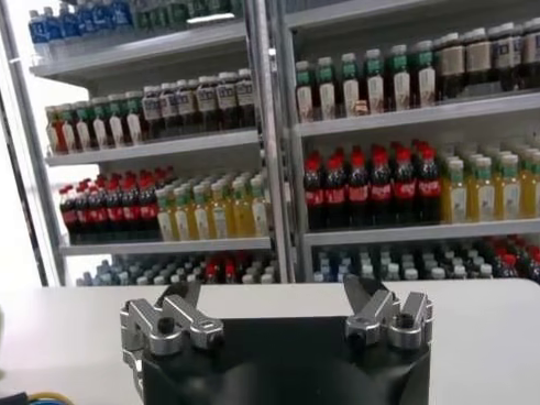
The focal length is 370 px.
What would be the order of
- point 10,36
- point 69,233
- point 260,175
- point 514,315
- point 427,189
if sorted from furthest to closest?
point 10,36
point 69,233
point 260,175
point 427,189
point 514,315

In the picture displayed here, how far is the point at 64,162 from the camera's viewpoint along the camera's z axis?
1.383 metres

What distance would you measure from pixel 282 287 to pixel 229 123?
738 millimetres

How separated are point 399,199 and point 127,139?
98.1 cm

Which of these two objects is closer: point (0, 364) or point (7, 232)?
point (0, 364)

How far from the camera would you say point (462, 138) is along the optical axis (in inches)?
53.83

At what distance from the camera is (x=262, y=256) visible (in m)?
1.450

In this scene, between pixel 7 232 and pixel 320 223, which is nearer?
pixel 320 223

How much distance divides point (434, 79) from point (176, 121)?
33.59 inches

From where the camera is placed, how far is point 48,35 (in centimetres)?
136.5

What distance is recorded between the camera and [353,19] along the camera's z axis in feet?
3.771

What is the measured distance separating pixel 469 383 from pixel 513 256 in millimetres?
870

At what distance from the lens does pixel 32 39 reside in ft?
4.521

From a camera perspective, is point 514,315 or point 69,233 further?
point 69,233

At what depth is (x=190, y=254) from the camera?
1.563m

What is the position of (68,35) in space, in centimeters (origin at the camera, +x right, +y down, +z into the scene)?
(-75.5, -62.4, 135.2)

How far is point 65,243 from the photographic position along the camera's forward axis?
4.799 feet

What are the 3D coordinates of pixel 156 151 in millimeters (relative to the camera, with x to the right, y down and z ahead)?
(-400, -180, 1279)

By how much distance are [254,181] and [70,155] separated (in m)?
0.722

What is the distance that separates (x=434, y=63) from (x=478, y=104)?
0.181 meters

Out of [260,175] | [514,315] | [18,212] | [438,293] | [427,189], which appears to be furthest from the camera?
[18,212]

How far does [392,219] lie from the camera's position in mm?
1162

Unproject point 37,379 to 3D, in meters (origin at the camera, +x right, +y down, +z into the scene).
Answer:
(-0.324, 0.246, 0.497)
